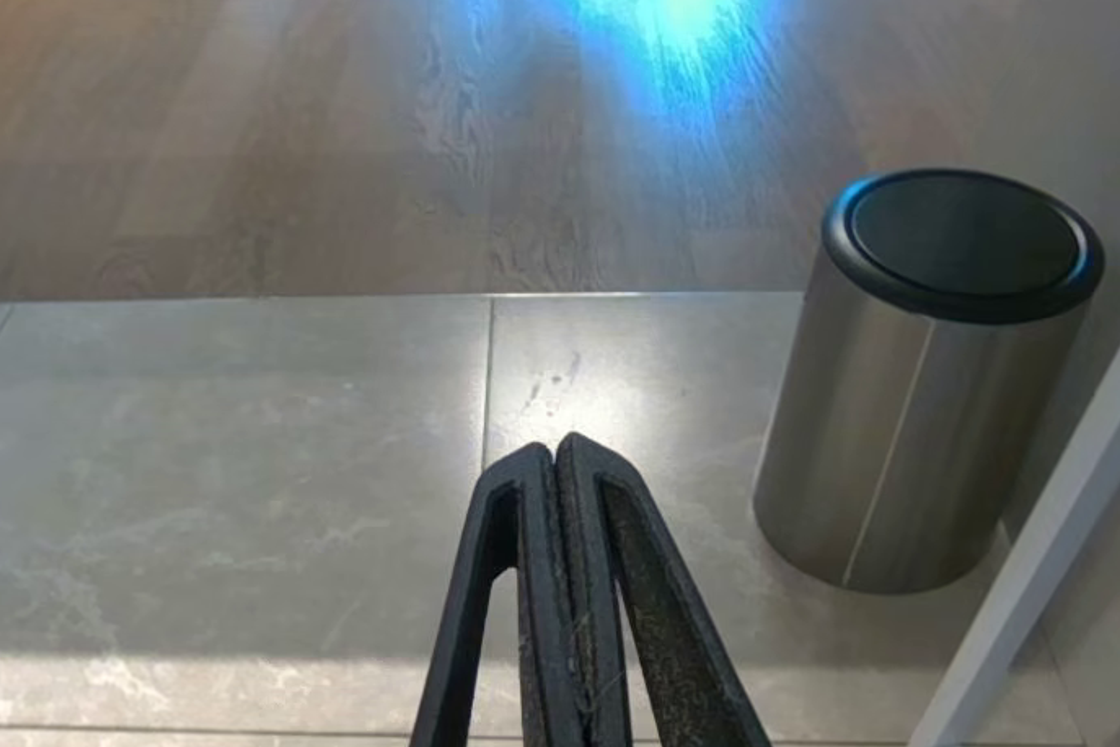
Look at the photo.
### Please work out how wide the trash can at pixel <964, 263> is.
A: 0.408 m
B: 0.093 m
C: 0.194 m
C

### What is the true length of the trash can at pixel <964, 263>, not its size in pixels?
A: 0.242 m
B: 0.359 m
B

